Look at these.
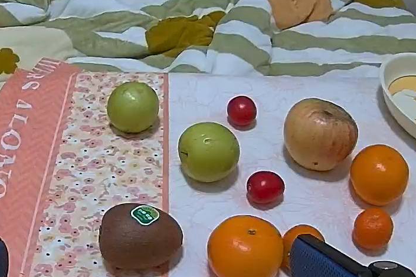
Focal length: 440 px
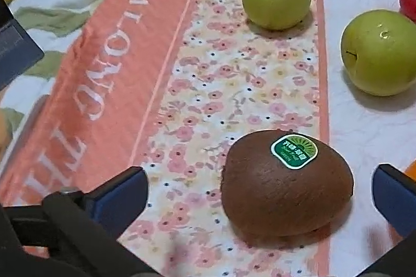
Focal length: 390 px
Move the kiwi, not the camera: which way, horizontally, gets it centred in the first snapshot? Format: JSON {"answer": "right"}
